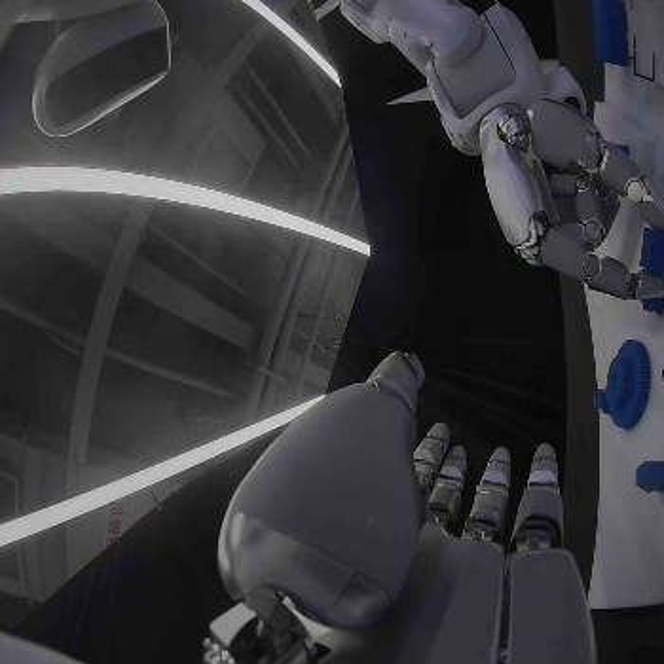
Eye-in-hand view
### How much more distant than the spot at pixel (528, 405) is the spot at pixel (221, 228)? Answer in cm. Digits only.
142.1

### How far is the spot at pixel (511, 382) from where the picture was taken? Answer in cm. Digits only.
89.0

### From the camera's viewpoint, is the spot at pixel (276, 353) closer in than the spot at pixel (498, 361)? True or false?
false

